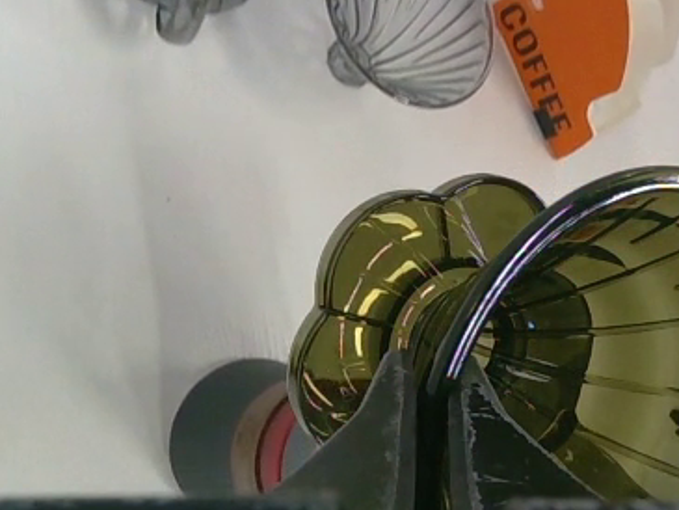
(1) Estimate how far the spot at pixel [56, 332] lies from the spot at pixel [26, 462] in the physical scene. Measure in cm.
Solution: 6.3
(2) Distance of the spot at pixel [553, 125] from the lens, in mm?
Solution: 536
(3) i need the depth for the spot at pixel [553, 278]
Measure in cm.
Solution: 18.8
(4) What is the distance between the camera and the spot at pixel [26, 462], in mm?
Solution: 364
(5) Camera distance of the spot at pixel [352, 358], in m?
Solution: 0.169
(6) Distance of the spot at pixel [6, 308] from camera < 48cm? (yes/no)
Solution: yes
